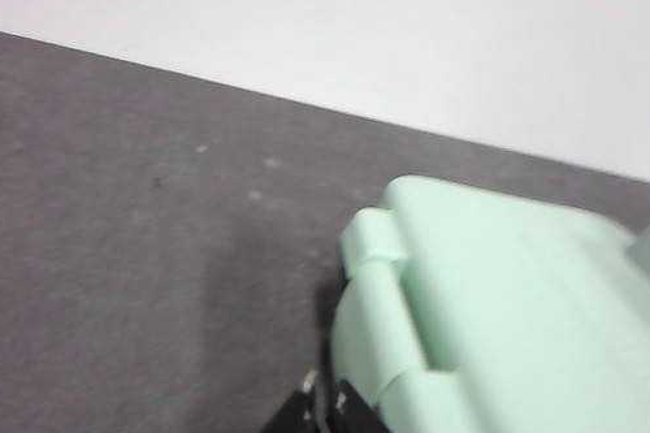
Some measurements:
The hinged griddle cover seen at (523,363) lies roughly 0.126m from the fingertips.
